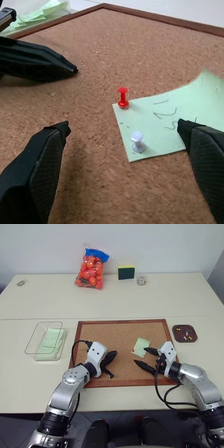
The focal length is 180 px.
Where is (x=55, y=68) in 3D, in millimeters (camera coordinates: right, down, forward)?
(-49, -38, 157)

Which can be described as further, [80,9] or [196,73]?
[80,9]

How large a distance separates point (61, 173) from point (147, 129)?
0.06 meters

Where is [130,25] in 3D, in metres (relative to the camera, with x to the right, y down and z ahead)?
(0.025, -0.117, 0.247)

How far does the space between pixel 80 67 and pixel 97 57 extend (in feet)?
0.08

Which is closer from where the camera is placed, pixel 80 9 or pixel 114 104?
pixel 114 104

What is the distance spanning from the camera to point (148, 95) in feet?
0.46

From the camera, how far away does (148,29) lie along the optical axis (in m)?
0.23

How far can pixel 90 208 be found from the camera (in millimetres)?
87

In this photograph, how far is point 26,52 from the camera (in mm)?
148

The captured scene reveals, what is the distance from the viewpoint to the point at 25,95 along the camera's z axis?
0.507ft

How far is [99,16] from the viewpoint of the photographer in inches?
11.35

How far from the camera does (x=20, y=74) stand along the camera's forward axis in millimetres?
154

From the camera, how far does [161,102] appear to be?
0.13 metres

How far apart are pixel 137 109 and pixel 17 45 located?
0.11 m

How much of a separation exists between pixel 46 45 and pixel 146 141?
187 mm

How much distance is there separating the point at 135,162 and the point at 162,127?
0.03 meters

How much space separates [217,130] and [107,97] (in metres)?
0.08

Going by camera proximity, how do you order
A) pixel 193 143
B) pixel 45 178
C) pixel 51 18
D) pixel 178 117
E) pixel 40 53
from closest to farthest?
pixel 45 178, pixel 193 143, pixel 178 117, pixel 40 53, pixel 51 18

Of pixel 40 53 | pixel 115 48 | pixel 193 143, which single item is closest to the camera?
pixel 193 143

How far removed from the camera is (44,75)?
0.16 m

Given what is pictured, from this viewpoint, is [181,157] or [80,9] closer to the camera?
[181,157]

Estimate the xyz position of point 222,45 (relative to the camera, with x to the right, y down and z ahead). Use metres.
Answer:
(0.110, -0.066, 0.185)
